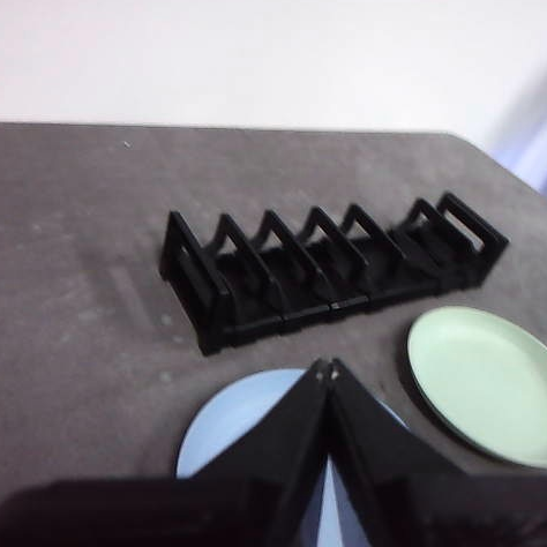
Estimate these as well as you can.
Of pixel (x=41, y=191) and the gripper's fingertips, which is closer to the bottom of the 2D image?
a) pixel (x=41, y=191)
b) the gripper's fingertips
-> b)
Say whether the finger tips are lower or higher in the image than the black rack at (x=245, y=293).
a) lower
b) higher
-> a)
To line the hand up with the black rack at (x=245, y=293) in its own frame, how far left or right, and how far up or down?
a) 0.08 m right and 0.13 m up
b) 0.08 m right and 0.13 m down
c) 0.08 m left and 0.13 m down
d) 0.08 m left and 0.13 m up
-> c)
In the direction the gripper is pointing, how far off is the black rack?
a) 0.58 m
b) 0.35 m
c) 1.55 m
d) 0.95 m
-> b)
